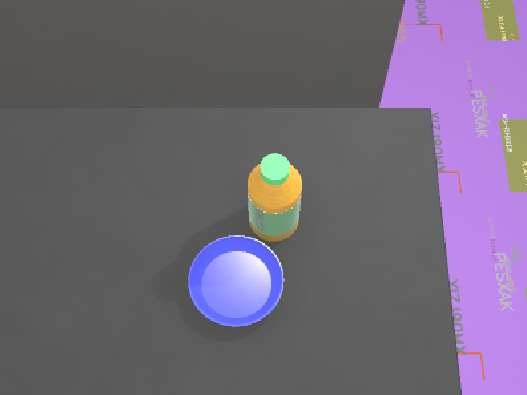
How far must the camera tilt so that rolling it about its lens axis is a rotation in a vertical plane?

64°

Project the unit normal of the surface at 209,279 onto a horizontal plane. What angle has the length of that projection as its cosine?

89°

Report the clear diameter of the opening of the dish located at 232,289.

10.3 centimetres

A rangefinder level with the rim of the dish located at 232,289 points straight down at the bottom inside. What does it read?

1.4 centimetres

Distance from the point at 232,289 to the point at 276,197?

12.8 centimetres

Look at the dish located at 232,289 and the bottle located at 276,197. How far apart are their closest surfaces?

1.0 centimetres

